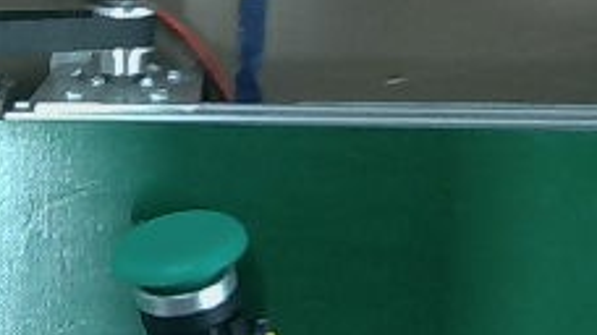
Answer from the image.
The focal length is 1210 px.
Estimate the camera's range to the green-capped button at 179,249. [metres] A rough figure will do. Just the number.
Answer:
0.35
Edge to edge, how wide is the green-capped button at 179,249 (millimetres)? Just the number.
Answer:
22
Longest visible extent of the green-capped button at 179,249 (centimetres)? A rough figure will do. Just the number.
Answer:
4
